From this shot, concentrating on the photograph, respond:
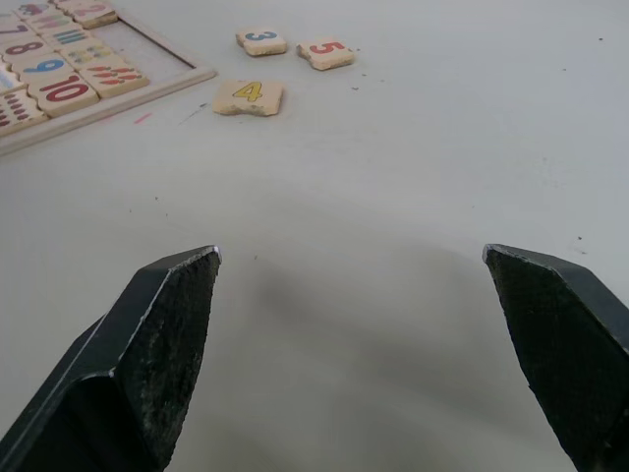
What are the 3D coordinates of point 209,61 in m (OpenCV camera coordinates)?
(-0.065, -0.108, 0.241)

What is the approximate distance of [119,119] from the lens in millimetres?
198

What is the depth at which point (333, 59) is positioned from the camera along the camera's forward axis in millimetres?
233

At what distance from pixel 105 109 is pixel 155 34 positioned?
96 millimetres

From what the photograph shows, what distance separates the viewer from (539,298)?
0.08 m

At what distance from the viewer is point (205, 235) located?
0.14 m

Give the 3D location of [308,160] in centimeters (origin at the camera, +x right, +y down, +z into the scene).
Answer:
(-0.3, -3.2, 17.2)

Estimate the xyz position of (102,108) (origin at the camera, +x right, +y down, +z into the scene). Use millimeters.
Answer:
(-111, -66, 202)

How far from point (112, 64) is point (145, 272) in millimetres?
212

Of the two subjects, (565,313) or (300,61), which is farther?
(300,61)

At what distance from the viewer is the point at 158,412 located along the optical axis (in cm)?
6.5

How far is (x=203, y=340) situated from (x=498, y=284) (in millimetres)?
71

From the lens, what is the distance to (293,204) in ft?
0.50

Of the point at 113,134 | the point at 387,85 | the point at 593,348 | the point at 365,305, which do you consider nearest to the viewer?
the point at 593,348

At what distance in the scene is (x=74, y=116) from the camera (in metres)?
0.20

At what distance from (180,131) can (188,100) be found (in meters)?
0.03

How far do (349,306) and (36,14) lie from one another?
329 millimetres

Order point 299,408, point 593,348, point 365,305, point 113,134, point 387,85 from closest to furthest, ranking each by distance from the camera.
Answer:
point 593,348
point 299,408
point 365,305
point 113,134
point 387,85

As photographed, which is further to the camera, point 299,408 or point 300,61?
point 300,61

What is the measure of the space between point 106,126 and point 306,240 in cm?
12.9

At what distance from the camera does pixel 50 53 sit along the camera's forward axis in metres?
0.24

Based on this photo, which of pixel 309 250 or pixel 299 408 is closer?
pixel 299 408

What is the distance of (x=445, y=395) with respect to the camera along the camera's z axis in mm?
95
